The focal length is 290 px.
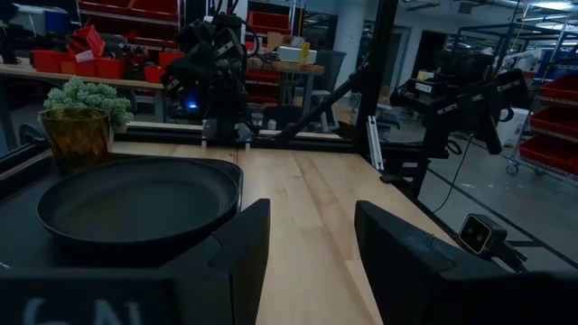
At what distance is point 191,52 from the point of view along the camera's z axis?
61.8 cm

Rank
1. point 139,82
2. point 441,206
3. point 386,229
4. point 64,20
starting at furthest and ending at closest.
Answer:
point 64,20 → point 441,206 → point 139,82 → point 386,229

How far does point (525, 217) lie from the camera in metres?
2.453

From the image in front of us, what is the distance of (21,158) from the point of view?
52.6 cm

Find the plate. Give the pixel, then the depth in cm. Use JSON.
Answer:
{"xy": [136, 203], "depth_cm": 42.9}

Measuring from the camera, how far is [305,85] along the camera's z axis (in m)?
2.269

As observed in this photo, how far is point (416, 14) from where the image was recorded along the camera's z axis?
4.638 m

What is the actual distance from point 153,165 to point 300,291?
34.7 centimetres

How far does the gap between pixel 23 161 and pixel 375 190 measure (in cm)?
66.5

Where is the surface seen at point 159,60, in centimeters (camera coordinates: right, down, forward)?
(-93.0, -73.6, 204.7)

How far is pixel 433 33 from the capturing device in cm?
472.0

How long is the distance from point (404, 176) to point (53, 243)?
30.86 inches

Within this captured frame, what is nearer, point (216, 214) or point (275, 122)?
point (216, 214)

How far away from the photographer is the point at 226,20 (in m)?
0.629

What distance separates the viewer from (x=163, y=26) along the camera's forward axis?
11.316ft

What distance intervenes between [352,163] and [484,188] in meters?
2.852

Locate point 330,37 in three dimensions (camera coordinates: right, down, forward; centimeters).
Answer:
(62.7, -207.2, 472.2)

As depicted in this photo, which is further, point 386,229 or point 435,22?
point 435,22
